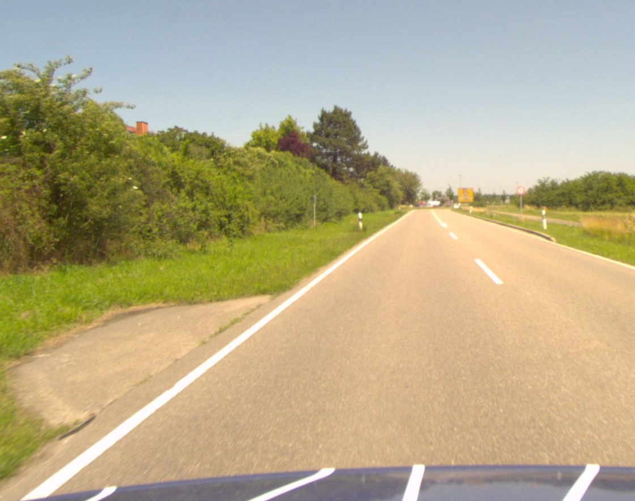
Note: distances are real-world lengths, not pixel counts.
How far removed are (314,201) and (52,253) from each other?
22447mm

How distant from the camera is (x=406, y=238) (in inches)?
892

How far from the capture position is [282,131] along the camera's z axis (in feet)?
203

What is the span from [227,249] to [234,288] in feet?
28.0

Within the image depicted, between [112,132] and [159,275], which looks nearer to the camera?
[159,275]

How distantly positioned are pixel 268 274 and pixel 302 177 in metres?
27.2

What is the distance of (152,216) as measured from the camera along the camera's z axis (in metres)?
15.6

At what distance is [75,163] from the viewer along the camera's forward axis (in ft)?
41.9

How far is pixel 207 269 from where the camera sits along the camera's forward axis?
43.7 ft

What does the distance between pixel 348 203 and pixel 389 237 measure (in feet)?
70.5

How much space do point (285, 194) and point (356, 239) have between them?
8.51 m

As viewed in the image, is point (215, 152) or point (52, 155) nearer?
point (52, 155)

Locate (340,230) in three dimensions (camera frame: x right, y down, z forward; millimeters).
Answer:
(1559, -1158, 29633)

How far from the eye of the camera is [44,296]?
10106 millimetres

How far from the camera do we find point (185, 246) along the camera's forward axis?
1877cm

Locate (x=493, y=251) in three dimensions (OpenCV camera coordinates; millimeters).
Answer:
(5890, 43, 16263)

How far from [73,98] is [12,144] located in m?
2.37

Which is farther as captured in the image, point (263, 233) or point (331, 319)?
point (263, 233)

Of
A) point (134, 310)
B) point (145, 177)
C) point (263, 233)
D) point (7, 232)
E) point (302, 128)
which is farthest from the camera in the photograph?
point (302, 128)

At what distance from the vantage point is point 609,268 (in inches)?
468

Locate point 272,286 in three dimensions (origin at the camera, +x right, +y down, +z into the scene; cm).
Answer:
(-75, 68, 1046)

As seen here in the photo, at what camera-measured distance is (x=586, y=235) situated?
823 inches

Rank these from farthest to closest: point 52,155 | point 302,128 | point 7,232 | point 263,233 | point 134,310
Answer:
1. point 302,128
2. point 263,233
3. point 52,155
4. point 7,232
5. point 134,310
